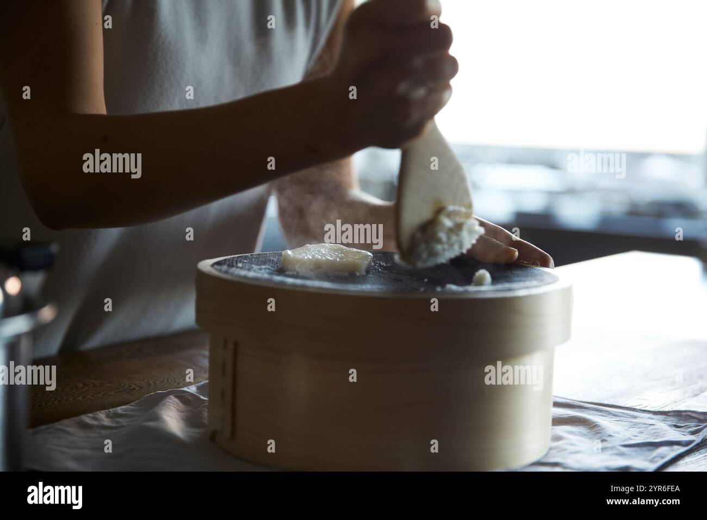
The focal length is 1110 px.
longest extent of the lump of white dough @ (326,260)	60 mm
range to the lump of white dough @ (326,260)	746 mm
